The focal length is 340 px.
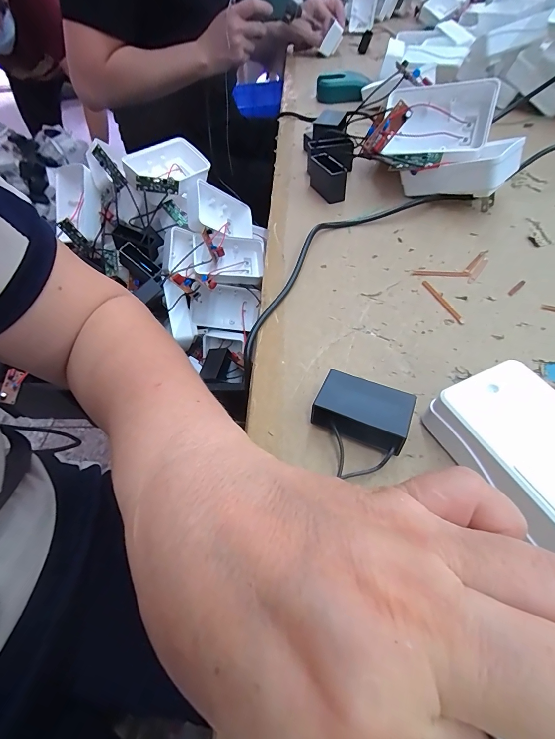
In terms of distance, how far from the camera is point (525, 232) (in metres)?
0.290

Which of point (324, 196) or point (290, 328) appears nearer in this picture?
point (290, 328)

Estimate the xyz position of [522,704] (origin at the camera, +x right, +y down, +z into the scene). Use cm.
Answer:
(4.2, 5.8, 5.9)

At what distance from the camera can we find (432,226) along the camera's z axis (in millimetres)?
304

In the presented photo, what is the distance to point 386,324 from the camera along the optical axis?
233mm

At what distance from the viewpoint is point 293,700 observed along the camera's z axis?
0.064 metres

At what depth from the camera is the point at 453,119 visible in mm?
305

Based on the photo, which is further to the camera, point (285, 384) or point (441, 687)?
point (285, 384)

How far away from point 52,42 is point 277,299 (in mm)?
1512

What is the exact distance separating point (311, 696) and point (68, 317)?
0.217m

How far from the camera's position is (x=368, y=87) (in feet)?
1.595

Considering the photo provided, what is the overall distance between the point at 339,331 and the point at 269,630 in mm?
186

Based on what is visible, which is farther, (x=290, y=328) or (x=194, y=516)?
(x=290, y=328)

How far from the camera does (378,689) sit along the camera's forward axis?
6.0 centimetres

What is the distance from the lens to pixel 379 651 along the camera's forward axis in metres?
0.064

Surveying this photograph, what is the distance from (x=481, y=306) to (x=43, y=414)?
1.871 ft

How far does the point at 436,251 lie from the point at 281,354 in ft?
0.541

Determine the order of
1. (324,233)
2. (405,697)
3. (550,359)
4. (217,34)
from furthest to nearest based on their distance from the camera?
1. (217,34)
2. (324,233)
3. (550,359)
4. (405,697)

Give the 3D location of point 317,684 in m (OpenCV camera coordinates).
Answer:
(0.008, 0.059, 0.063)

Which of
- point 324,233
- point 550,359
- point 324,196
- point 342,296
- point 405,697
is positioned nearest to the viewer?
point 405,697

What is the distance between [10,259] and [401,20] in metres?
1.280

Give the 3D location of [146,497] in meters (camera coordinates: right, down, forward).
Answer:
(-0.042, 0.041, 0.107)

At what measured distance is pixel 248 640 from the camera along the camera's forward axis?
0.235 ft
